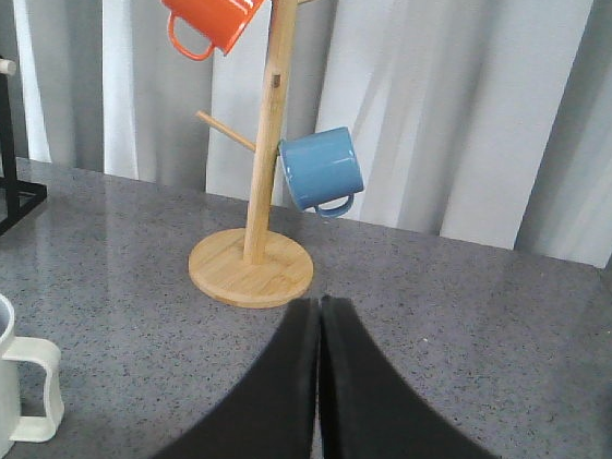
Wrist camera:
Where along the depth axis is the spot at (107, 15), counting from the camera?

62.2 cm

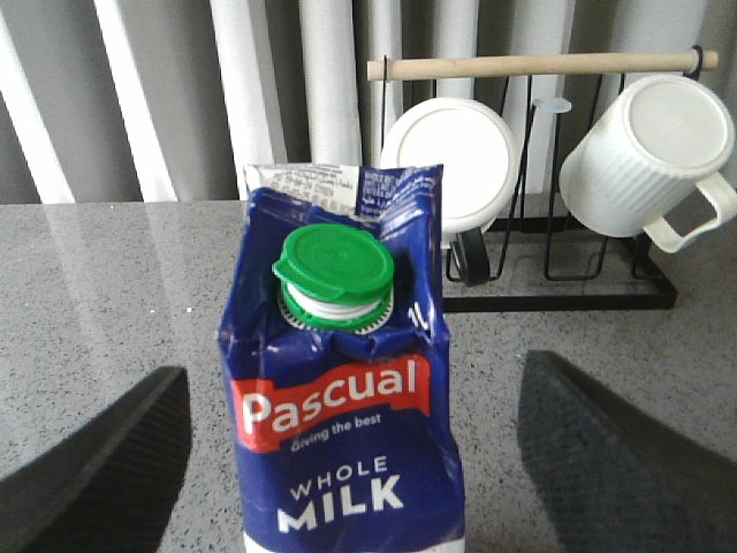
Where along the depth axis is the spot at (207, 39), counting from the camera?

57.6 cm

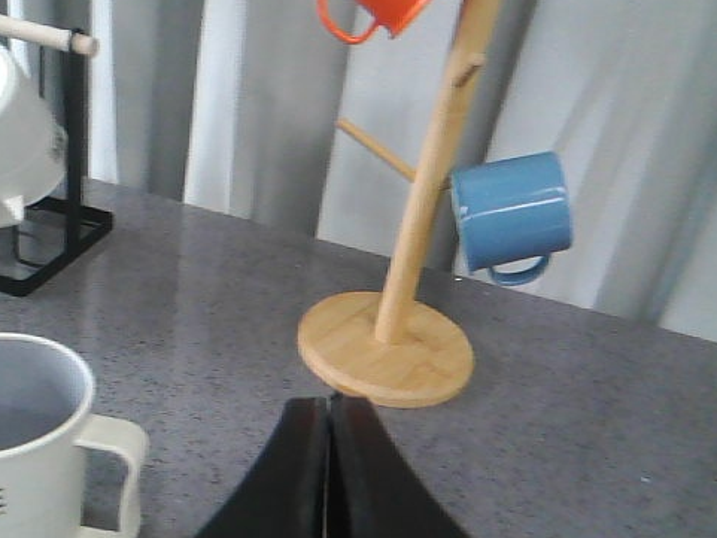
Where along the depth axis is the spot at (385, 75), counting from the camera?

62.6 cm

